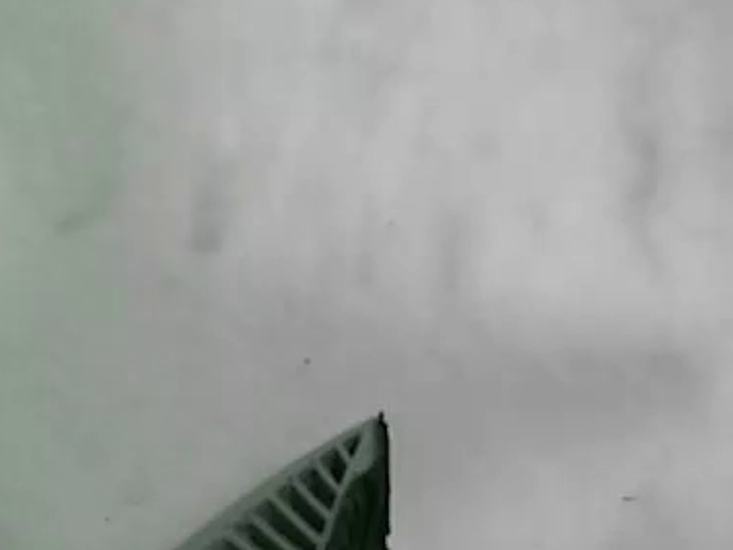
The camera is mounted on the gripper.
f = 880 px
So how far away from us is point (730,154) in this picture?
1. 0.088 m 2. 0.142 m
2

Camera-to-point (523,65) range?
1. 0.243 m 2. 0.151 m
2

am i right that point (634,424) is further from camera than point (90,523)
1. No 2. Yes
1

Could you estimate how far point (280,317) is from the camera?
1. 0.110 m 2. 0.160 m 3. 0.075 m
2

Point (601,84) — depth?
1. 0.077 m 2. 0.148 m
2

